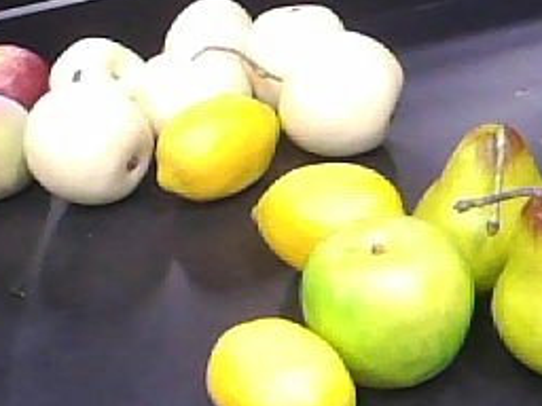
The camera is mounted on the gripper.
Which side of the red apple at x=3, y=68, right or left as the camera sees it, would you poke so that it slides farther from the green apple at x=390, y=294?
Right
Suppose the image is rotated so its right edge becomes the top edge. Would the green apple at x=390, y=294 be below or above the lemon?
Above
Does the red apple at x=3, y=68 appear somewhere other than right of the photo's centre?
Yes
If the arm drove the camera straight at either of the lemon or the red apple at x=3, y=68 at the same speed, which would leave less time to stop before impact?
The lemon
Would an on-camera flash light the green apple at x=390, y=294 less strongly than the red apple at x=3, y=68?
No
